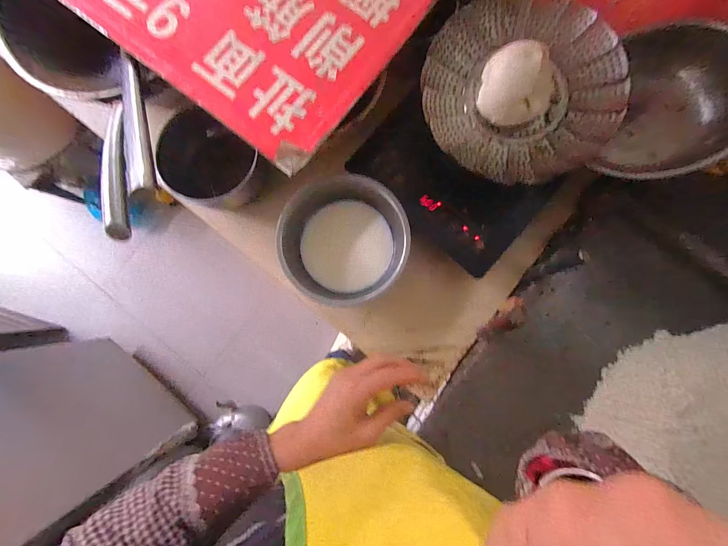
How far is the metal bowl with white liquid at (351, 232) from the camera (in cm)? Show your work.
Edge pixels: (275, 239), (411, 239)
Actual span ≈ 22.8 cm
Span in the image = 411 − 275 = 136 px
Focal length ≈ 310 px
Depth = focal length × actual span ÷ span in the image = 310 × 22.8 ÷ 136 = 52.0 cm
